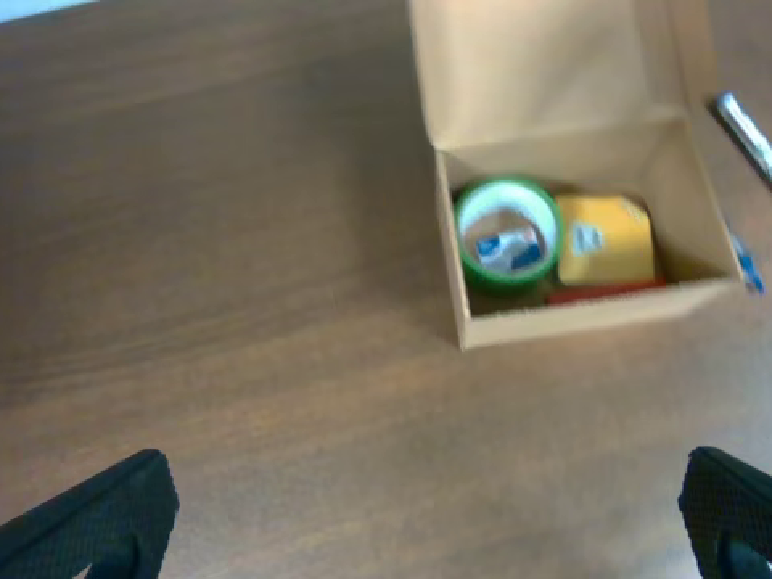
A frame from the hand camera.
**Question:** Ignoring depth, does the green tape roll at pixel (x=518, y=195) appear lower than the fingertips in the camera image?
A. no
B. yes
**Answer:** A

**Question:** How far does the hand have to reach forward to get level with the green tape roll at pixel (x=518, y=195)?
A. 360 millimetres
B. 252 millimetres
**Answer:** A

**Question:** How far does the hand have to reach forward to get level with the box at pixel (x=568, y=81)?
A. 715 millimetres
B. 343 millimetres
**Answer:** B

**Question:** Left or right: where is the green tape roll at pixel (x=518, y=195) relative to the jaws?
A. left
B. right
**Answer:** B

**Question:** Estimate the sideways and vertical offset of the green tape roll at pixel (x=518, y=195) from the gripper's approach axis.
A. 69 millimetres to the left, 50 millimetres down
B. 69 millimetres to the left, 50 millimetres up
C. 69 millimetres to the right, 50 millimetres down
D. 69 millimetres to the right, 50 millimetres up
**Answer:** C

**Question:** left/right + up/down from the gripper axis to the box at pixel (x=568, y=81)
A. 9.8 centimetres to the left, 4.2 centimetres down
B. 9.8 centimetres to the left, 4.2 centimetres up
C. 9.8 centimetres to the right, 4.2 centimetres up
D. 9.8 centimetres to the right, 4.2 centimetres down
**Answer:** C

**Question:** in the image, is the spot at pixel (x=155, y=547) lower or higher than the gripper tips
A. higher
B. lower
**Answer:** B

